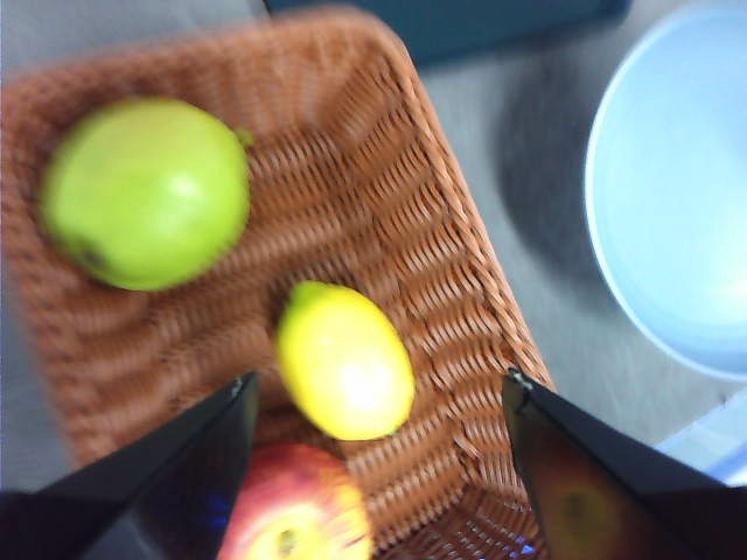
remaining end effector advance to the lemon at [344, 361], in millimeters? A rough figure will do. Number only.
91

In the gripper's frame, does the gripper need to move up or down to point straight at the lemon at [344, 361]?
down

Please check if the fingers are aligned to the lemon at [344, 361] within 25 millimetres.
No.

